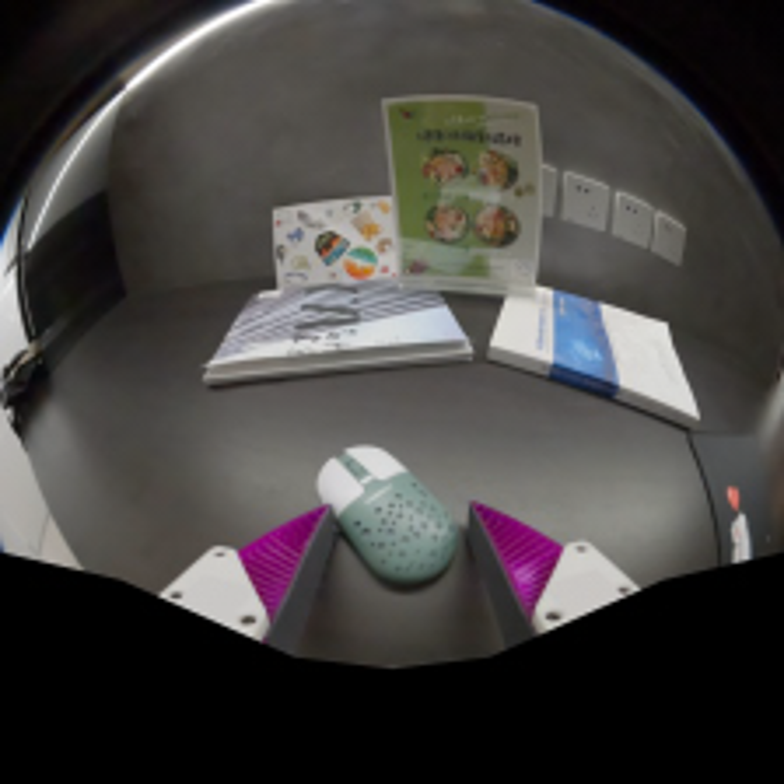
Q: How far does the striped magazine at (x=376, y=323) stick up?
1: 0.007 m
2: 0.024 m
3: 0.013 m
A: 2
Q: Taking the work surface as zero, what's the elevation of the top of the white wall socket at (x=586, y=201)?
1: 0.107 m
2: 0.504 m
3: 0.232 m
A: 3
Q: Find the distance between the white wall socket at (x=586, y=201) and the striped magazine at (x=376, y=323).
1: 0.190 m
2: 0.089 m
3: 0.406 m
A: 3
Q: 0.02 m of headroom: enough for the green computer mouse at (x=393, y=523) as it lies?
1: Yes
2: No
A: 2
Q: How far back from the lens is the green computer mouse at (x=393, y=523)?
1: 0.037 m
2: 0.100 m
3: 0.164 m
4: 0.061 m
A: 3
